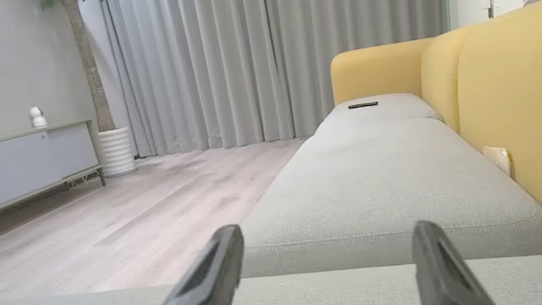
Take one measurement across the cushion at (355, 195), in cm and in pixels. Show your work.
Physical size ≈ 50.6 cm
Opposite edges: (257, 203), (515, 182)
Apparent size = sqrt((515 - 257)^2 + (203 - 182)^2) = 259 px
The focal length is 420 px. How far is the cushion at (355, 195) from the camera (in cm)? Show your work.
Distance = focal length * physical size / apparent size = 420 * 50.6 / 259 = 82.1 cm
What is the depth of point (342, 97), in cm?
295.4
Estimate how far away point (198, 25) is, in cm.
369.6
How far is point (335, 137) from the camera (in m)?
1.41
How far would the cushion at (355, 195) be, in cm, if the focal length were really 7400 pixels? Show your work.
Distance = focal length * physical size / apparent size = 7400 * 50.6 / 259 = 1445.7 cm
